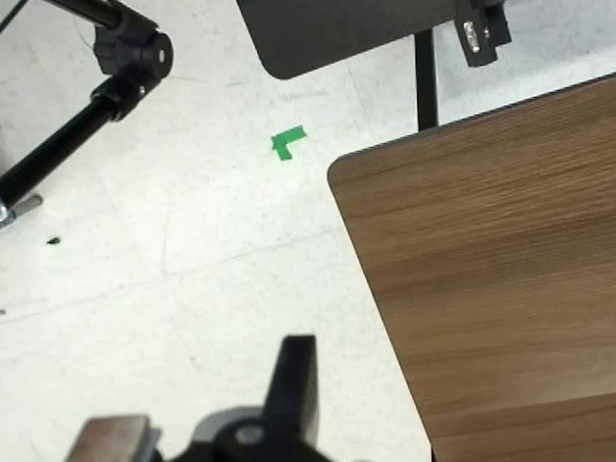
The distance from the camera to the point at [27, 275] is 1.92 m.
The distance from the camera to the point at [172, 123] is 1.61 m.
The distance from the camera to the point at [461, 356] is 0.69 m.
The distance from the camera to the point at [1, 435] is 2.20 m.
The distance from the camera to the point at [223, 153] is 1.60 m.
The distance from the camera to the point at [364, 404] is 1.75 m.
